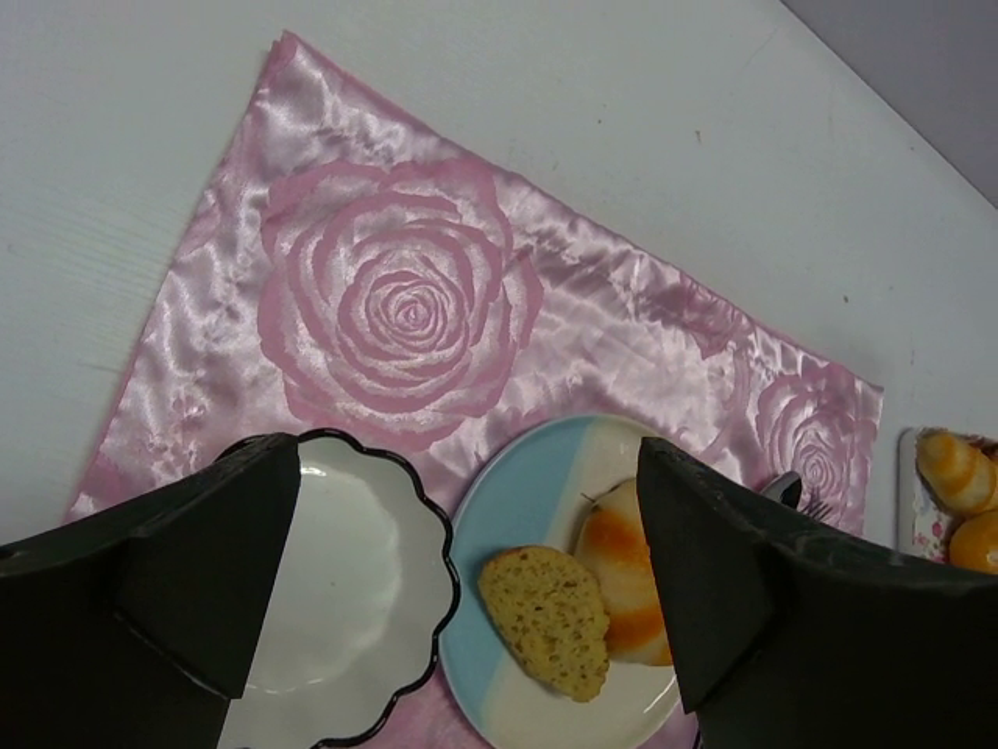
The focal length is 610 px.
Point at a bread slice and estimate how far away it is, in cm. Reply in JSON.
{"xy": [541, 599], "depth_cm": 32.2}
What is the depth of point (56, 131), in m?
0.265
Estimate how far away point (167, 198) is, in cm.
28.4
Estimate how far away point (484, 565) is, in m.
0.340
